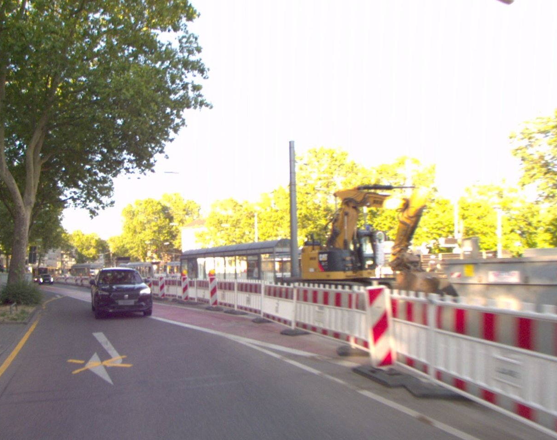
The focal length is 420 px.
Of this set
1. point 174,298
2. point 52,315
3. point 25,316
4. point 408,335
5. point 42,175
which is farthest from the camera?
point 42,175

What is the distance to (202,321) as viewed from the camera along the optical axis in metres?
12.2

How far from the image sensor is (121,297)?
1173cm

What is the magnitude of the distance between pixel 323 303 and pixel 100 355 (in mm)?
4381

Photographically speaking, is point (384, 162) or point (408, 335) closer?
point (408, 335)

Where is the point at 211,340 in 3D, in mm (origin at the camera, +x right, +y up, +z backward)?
(-1520, -2666, -8961)

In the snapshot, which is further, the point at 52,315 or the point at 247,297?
the point at 52,315

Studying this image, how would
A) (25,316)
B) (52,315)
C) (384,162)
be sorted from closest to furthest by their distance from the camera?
(25,316)
(52,315)
(384,162)

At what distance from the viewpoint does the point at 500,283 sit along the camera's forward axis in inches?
518

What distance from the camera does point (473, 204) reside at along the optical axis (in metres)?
75.1

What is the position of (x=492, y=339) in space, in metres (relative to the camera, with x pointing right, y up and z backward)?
(1.78, -1.07, -4.13)

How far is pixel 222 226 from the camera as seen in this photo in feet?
263

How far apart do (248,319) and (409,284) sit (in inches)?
222

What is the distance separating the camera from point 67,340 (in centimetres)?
894

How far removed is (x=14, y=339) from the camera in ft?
29.4

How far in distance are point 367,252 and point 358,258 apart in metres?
0.49

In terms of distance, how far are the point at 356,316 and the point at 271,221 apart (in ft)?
234

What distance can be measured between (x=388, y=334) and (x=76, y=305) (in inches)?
655

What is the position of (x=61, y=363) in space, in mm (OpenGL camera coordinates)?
(-3967, -2608, -6703)

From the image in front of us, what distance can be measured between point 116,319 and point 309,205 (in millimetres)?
48014

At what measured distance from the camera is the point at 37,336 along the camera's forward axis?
374 inches

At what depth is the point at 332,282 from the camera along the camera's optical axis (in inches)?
698

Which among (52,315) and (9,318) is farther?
(52,315)
